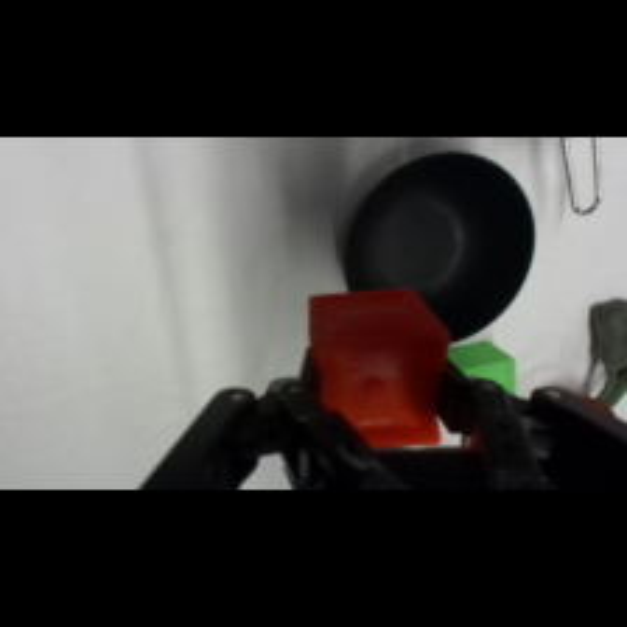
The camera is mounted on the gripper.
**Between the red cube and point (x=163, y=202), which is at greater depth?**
Point (x=163, y=202)

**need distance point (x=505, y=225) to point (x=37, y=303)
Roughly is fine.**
~478mm

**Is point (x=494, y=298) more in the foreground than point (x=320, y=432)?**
No

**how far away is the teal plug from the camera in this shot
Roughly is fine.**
I can't see the teal plug here.

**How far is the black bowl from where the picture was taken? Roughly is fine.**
~358mm

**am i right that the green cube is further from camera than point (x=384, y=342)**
Yes

